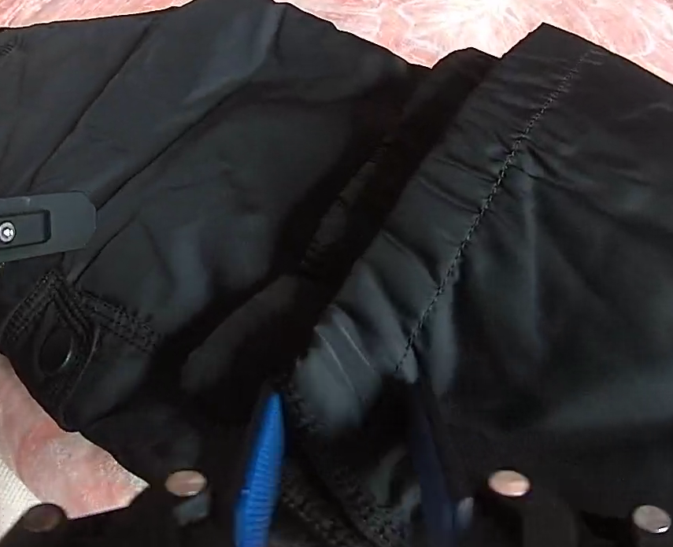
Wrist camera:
What's the camera's distance to point (x=105, y=161) (m)? Leave out the unit.
=> 0.210
From the camera, how far is point (x=230, y=360) (m)? Leave out the unit.
=> 0.141
Point (x=114, y=170) vs point (x=601, y=114): is the first one nearer the camera? (Y/N)
=> N
Quick check: how far is point (x=207, y=323) from point (x=601, y=114) (m)? Leave out the unit.
=> 0.154
Pick the nearer of point (x=207, y=323) and point (x=237, y=415).
=> point (x=237, y=415)
From where this photo was taken, how far away is point (x=308, y=231) (m)? Leave out the unit.
=> 0.171
